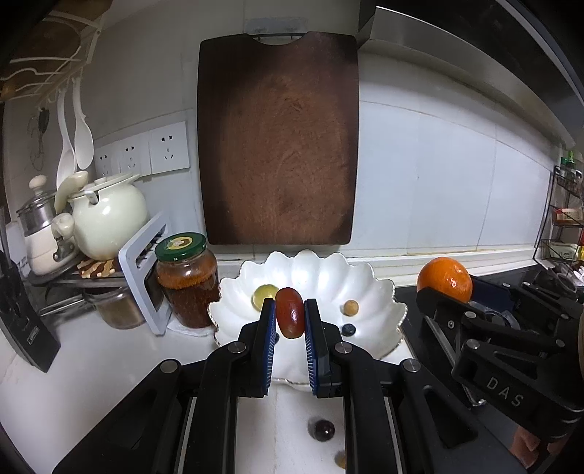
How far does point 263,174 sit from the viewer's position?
0.352 m

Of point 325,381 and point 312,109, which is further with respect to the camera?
point 312,109

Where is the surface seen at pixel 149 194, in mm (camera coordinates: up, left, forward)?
(108, 284, 385)

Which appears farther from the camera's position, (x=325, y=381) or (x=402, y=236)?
(x=402, y=236)

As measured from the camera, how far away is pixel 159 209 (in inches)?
15.78

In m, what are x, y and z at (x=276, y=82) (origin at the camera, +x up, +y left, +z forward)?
(0.259, 0.020, 0.281)

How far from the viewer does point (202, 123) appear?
30.8cm

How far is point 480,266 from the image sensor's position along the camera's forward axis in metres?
0.465

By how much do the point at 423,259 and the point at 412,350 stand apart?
0.805 feet

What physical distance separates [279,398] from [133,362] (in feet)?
0.777

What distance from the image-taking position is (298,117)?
309mm

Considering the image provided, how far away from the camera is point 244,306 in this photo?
36.0cm

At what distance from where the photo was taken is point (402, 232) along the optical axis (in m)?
0.437

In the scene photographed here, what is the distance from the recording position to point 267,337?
82 millimetres

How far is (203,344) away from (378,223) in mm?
392

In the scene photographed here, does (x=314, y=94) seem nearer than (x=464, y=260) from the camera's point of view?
Yes

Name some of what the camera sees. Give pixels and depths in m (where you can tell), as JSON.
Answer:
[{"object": "small yellowish fruit", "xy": [351, 307], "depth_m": 0.349}, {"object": "jar", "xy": [187, 279], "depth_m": 0.292}, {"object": "dark berry", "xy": [348, 330], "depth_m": 0.315}, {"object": "green grape", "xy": [263, 295]}, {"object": "white desk", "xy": [91, 364]}, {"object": "dark grape", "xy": [323, 430], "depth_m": 0.179}]

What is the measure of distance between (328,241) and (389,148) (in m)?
0.212
